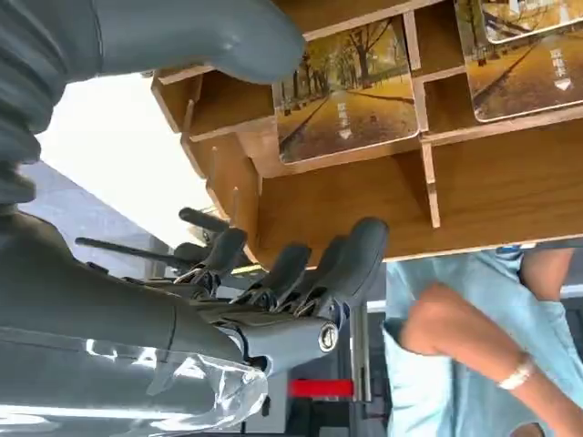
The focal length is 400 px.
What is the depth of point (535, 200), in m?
0.183
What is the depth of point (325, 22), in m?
0.133
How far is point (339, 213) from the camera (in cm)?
21.6
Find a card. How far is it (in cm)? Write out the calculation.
Location: (345, 109)
Edges: (275, 104), (409, 76)
Size in the image = sqrt((409 - 275)**2 + (104 - 76)**2) = 137 px
True size ~ 5.2 cm
Distance = focal length * true size / size in the image = 400 * 5.2 / 137 = 15.2 cm
